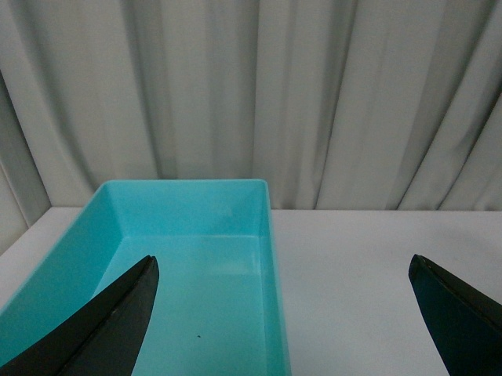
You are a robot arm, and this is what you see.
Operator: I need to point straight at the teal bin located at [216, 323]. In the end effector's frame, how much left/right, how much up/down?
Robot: Left by 4.9 centimeters, then down by 24.8 centimeters.
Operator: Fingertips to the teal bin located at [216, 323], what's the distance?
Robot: Approximately 30.2 centimeters.
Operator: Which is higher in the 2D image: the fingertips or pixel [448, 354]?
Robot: The fingertips.
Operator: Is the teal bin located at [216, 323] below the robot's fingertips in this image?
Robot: Yes.
